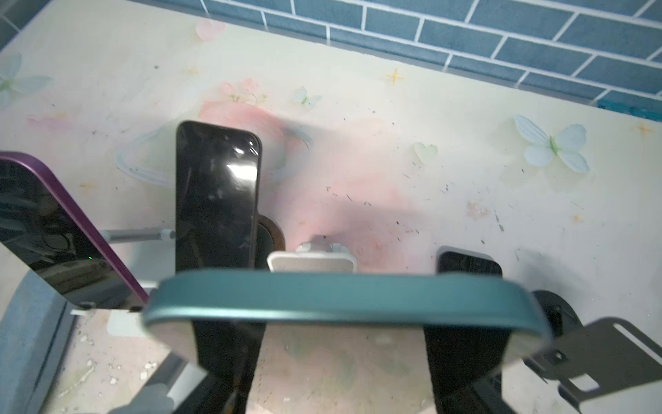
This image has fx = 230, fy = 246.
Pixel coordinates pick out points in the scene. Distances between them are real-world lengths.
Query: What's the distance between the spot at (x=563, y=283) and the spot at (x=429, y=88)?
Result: 31.1 cm
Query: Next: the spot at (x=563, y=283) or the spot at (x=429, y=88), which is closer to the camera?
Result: the spot at (x=563, y=283)
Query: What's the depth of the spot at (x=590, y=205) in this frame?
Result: 31.6 cm
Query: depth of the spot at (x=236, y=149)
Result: 19.2 cm
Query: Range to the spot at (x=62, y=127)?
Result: 34.4 cm
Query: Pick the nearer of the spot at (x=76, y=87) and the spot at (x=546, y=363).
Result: the spot at (x=546, y=363)
